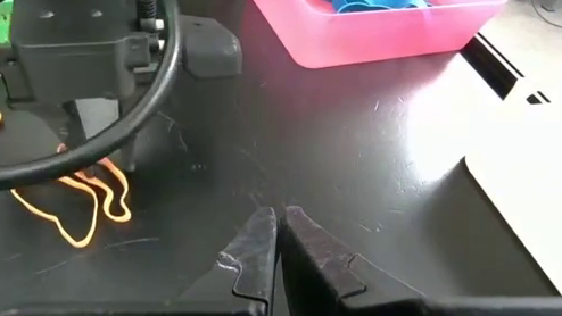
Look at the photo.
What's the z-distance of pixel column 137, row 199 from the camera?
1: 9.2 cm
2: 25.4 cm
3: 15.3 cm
2
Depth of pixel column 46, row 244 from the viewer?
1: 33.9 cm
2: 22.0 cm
2
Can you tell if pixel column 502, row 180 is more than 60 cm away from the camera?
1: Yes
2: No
2
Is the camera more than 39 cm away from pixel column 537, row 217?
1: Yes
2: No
2
